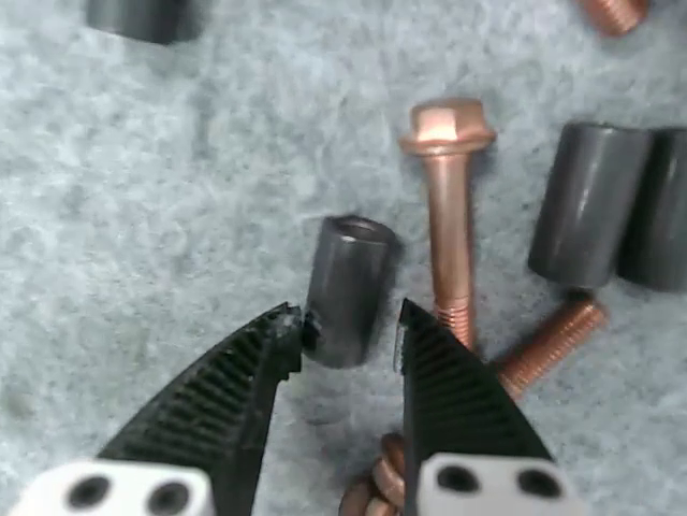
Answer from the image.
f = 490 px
### Find the distance between the copper bolt at 446,215 and the camera.
11.2 cm

### Estimate the real-world distance between the copper bolt at 446,215 and the dark sleeve at 347,283.
2.8 cm

### Estimate the distance between the camera and the spot at pixel 57,325.
14.2 cm

### Along the viewing direction, how far away is the dark sleeve at 347,283?
11.5 cm

